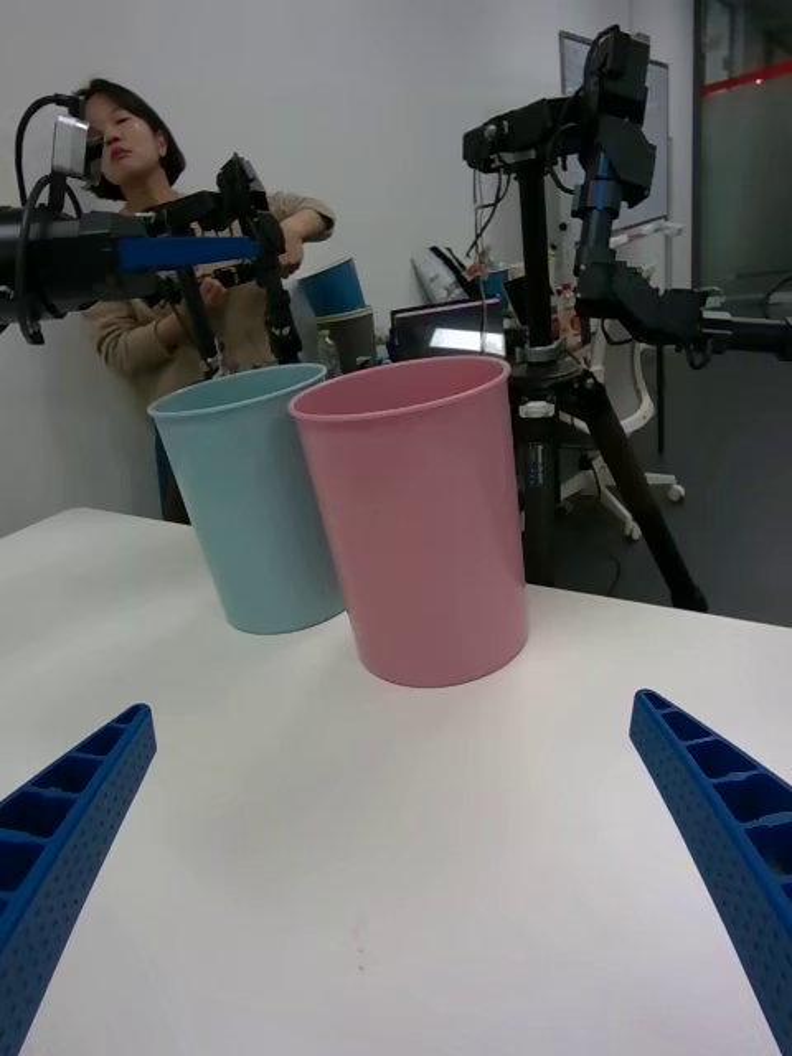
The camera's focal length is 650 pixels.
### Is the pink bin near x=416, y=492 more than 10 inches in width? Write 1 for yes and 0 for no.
0

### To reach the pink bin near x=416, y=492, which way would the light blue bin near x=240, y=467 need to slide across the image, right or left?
Right.

